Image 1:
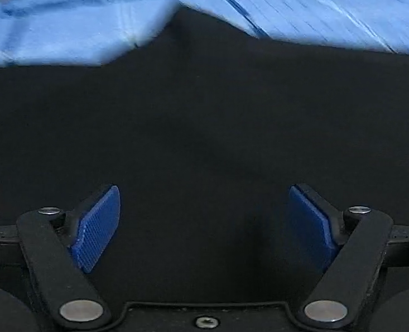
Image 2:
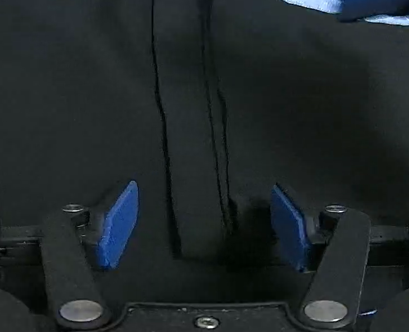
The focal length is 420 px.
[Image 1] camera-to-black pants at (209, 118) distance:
238 millimeters
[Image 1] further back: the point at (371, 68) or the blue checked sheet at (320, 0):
the blue checked sheet at (320, 0)
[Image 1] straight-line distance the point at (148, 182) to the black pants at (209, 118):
53 millimeters
